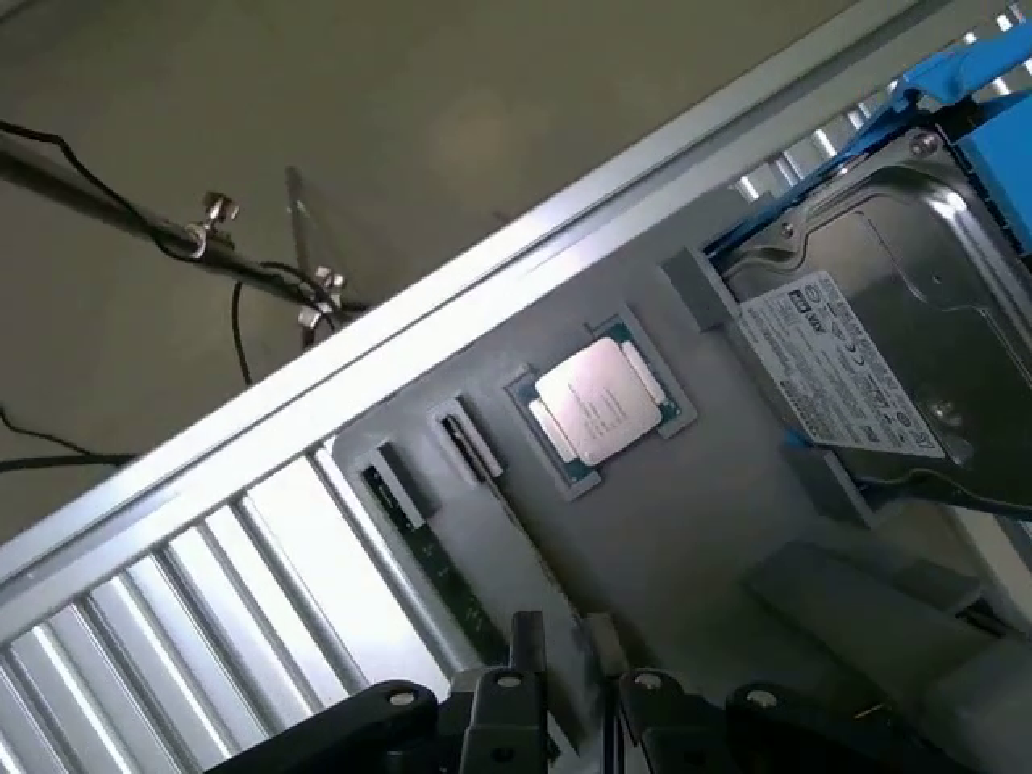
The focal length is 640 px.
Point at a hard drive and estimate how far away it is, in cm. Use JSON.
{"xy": [878, 347], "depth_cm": 17.1}
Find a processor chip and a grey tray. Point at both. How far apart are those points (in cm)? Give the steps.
Processor chip: at (605, 403), depth ≈ 25.6 cm
Grey tray: at (710, 531), depth ≈ 26.8 cm
Gap in the image plane ≈ 7.1 cm
Depth gap = 26.8 - 25.6 = 1.2 cm
Distance = √(gap in the image plane² + depth gap²) = √(7.1² + 1.2²) = 7.2 cm
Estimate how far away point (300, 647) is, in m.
0.273
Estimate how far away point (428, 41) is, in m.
1.161
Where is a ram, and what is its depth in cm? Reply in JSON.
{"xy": [441, 578], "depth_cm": 24.8}
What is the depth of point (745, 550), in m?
0.268
